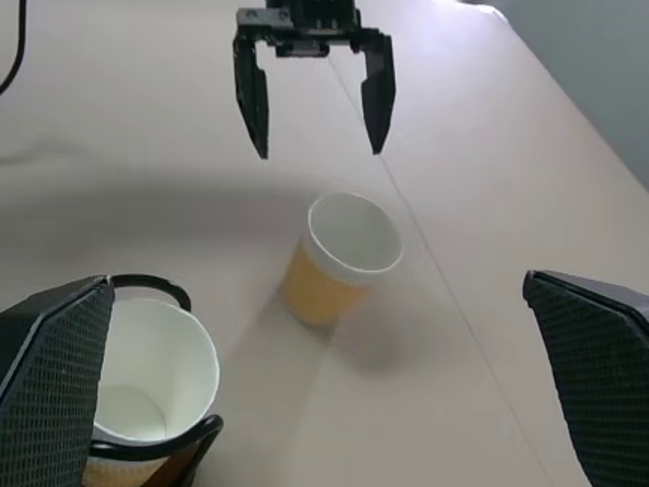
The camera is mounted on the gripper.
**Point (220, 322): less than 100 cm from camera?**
yes

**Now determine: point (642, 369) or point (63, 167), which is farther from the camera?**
point (63, 167)

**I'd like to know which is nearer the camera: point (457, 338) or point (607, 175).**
point (457, 338)

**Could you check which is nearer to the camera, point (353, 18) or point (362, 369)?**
point (353, 18)

